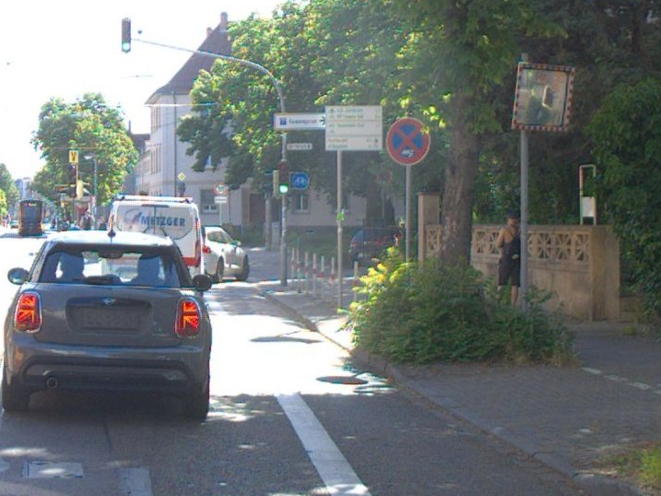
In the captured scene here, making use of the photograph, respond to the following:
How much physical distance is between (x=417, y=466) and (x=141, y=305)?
2558mm

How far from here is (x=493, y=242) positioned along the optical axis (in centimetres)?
2888

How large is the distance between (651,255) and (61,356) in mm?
10811

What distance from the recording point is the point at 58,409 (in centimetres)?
1196

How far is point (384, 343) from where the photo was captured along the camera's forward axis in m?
18.2

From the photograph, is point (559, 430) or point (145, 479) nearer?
point (145, 479)

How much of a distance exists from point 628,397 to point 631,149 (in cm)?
685

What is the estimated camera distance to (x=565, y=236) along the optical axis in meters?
25.0

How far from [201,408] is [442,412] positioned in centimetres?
270

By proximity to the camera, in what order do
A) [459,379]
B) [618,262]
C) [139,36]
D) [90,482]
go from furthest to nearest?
[139,36] > [618,262] > [459,379] > [90,482]

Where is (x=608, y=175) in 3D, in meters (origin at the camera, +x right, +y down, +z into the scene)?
(3.54, -0.89, 19.66)

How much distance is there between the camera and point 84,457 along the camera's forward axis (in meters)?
9.65

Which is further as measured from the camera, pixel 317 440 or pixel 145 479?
pixel 317 440

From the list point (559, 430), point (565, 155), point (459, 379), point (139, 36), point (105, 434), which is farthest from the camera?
point (139, 36)

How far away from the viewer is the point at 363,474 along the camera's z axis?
31.9 ft

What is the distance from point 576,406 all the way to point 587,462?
3.25m

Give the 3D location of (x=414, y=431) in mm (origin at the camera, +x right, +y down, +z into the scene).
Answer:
(651, 1387, 11981)

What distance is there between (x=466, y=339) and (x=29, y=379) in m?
7.21

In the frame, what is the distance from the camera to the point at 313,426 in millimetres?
11967

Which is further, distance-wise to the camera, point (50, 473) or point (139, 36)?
point (139, 36)

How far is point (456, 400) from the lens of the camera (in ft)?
47.2

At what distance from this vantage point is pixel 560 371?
16352 mm

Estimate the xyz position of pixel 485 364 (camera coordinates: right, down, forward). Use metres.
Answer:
(1.71, 1.24, 17.05)
